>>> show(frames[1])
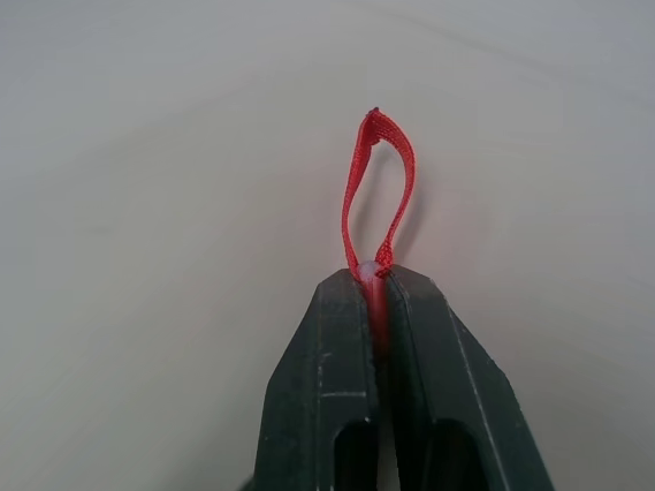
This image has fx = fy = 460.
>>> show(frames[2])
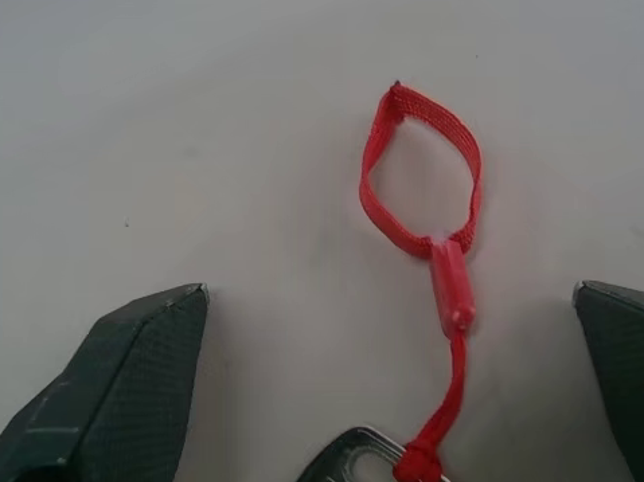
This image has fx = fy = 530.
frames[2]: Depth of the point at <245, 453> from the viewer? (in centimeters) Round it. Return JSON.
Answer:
{"estimate_cm": 9}
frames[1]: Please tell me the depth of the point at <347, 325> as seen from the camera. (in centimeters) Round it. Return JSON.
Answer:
{"estimate_cm": 7}
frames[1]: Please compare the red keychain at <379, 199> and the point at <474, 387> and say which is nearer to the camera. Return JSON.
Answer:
{"estimate": "point at <474, 387>"}
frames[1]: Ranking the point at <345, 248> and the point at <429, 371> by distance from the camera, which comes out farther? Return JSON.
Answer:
{"estimate": "point at <345, 248>"}
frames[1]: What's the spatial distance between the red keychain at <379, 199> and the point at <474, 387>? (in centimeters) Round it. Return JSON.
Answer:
{"estimate_cm": 6}
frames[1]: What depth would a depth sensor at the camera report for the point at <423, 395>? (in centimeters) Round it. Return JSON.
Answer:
{"estimate_cm": 6}
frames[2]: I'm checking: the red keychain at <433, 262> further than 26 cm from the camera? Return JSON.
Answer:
{"estimate": false}
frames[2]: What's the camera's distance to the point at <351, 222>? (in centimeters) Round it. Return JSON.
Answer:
{"estimate_cm": 12}
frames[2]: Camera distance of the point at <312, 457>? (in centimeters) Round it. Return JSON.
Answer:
{"estimate_cm": 9}
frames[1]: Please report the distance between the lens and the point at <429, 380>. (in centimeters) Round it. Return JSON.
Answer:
{"estimate_cm": 6}
